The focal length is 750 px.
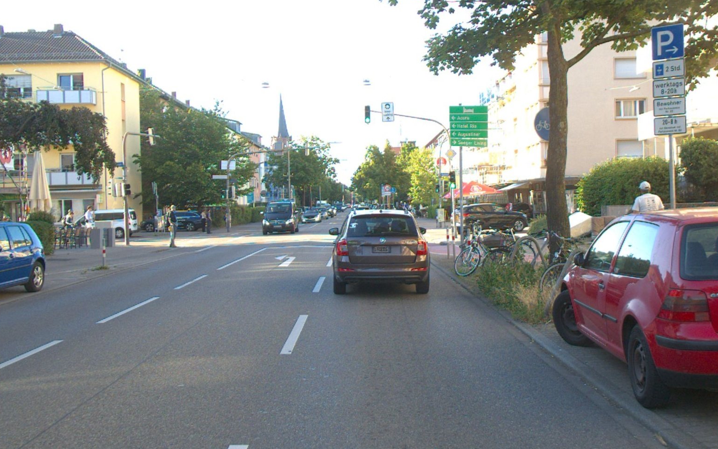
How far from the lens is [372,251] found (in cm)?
1238

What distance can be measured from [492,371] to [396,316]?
3.54m

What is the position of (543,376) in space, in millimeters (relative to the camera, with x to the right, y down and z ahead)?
(1692, 1325, 6872)

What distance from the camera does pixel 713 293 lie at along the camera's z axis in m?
5.10

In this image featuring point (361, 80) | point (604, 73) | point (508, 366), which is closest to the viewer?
point (508, 366)

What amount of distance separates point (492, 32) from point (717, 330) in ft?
27.2

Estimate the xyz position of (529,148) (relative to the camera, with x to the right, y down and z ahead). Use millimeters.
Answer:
(13085, -5523, 57068)

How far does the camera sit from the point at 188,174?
2312 inches

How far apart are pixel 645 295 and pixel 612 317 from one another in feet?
2.94

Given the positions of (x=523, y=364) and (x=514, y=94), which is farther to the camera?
(x=514, y=94)

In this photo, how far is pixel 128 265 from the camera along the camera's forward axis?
903 inches

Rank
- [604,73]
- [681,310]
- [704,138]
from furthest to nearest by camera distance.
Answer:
[604,73] > [704,138] > [681,310]

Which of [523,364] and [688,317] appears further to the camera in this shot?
[523,364]

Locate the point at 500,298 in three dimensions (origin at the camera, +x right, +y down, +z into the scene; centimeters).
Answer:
(221, 110, 1169)

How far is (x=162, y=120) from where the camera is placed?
204 feet

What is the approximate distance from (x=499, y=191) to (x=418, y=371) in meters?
54.9

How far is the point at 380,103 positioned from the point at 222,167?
2108 centimetres

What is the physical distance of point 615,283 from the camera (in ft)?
21.2

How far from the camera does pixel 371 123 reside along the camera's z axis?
3651 cm

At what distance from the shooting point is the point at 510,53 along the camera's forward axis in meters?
11.7

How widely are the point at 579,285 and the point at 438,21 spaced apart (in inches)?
207

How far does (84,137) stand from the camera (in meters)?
26.9

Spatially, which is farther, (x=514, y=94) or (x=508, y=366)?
(x=514, y=94)
